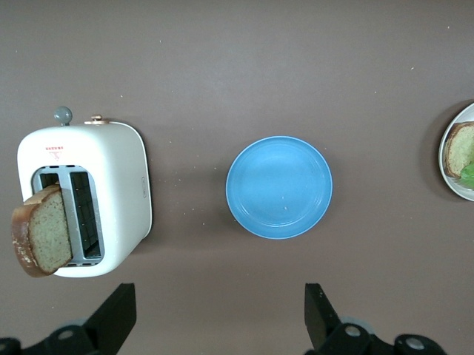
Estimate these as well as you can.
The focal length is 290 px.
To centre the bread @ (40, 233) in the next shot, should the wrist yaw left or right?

left

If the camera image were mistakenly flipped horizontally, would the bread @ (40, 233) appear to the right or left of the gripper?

right

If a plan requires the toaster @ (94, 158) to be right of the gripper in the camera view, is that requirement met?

no

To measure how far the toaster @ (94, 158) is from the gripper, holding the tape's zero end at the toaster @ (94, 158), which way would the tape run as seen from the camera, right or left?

right

